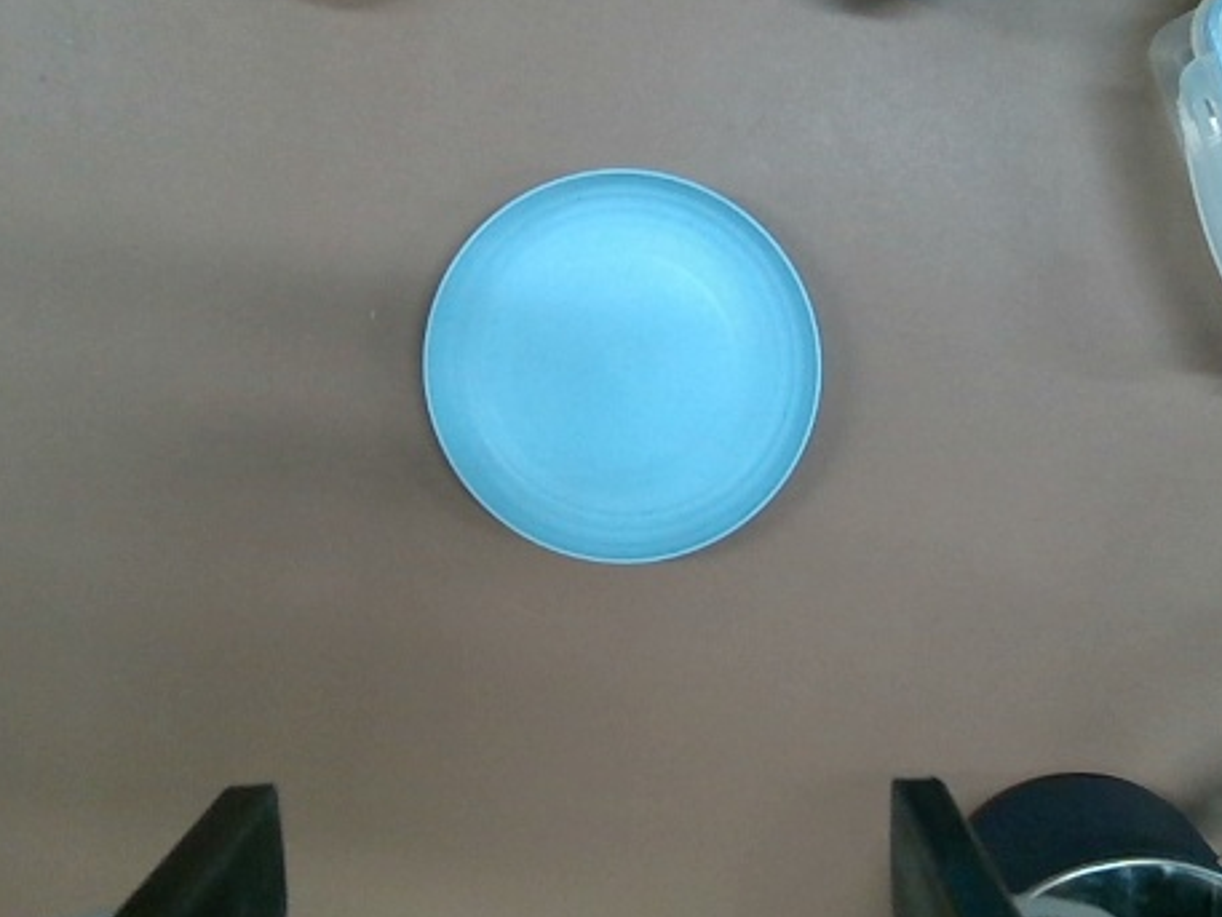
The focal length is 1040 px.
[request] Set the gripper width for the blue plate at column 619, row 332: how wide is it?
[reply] 20.0 cm
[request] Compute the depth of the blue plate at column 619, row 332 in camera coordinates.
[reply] 53.1 cm
